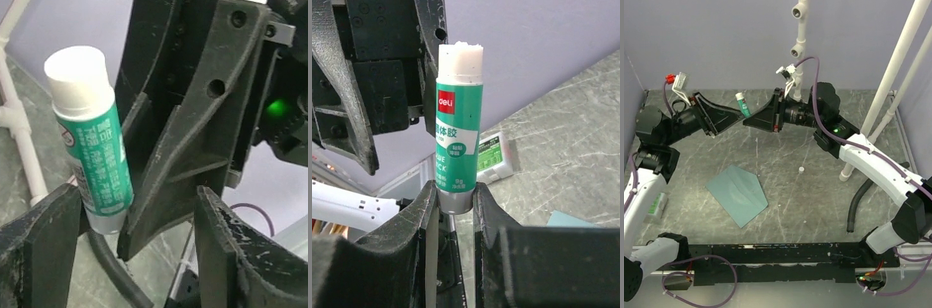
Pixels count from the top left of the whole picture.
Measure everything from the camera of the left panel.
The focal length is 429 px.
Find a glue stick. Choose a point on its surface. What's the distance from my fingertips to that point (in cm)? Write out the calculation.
Where the fingertips would meet: pixel (137, 192), depth ≈ 14.9 cm
Glue stick: pixel (92, 150), depth ≈ 13.5 cm
Ahead = object depth - fingertip depth = 13.5 - 14.9 = -1.4 cm
Right of the fingertips ≈ -1.3 cm
Down from the fingertips ≈ -1.5 cm
Total distance = sqrt(ahead^2 + right^2 + down^2) = sqrt((-1.4)^2 + (-1.3)^2 + (-1.5)^2) = 2.4 cm
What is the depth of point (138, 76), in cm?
20.1
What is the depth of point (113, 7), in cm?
81.5
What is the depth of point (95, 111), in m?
0.126
